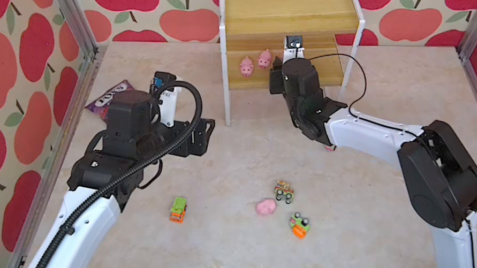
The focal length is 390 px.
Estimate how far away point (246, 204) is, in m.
0.916
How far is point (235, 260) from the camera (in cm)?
83.8
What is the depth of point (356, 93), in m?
1.127
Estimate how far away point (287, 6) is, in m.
0.854
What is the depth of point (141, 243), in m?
0.861
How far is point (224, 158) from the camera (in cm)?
99.7
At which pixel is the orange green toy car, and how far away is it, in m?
(178, 212), 0.878 m
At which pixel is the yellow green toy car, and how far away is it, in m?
(283, 191), 0.903 m
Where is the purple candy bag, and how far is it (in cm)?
(100, 105), 106.2 cm
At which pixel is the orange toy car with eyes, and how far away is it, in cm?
(300, 225), 86.0 cm
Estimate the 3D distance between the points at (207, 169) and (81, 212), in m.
0.497
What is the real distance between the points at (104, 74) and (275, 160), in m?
0.588
